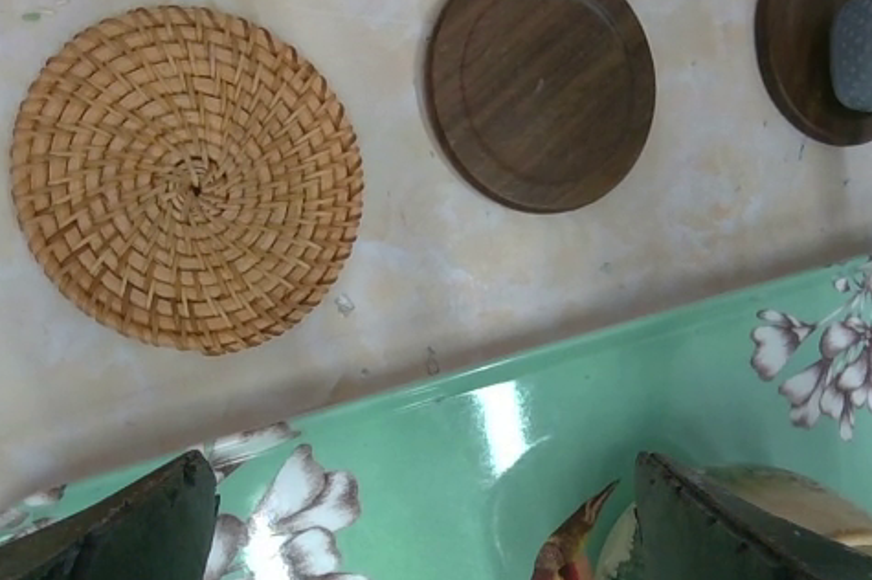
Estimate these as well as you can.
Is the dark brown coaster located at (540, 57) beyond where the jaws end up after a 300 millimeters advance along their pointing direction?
no
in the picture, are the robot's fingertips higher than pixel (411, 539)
yes
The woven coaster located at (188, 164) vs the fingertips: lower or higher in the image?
higher
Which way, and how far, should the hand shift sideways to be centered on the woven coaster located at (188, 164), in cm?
7.5 to the left
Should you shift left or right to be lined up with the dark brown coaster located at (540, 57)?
right
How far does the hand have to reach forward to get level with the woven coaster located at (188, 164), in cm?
11.5
